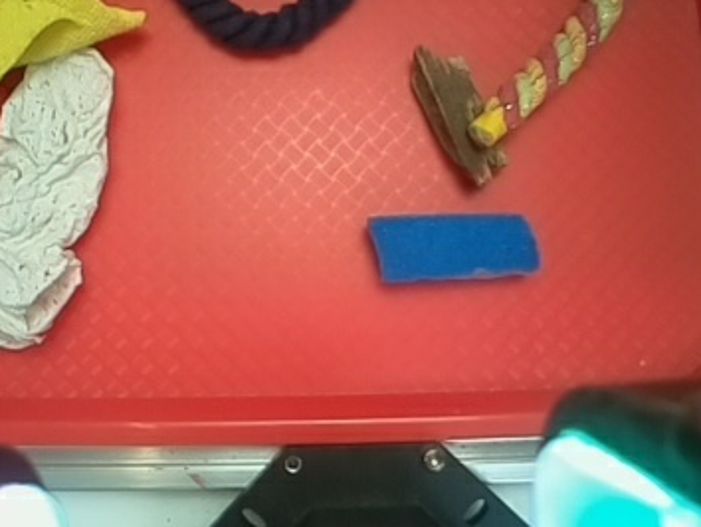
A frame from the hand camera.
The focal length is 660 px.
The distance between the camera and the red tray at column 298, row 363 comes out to 29cm.
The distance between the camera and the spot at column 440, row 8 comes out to 31cm.
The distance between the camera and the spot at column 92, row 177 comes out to 29cm.
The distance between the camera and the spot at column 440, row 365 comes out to 30cm.
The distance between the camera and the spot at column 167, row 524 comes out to 29cm.
